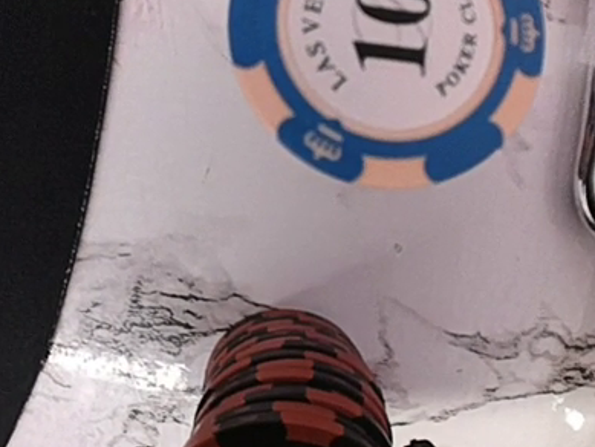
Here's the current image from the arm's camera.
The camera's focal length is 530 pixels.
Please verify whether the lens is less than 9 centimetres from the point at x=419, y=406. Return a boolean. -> False
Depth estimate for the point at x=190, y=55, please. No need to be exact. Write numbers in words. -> Eleven centimetres.
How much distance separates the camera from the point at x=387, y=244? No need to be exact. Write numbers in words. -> Twelve centimetres.
